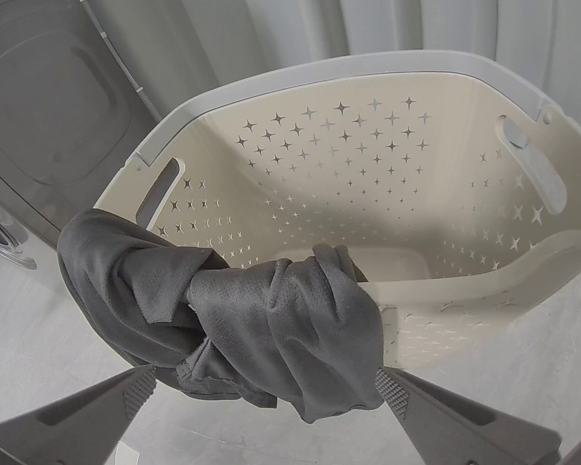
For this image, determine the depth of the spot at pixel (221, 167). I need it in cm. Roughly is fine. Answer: Approx. 33 cm.
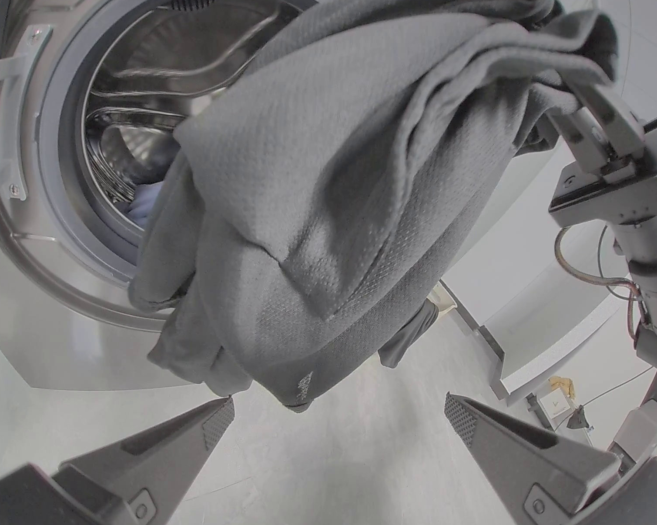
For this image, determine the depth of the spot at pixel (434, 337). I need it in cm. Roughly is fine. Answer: Approx. 133 cm.
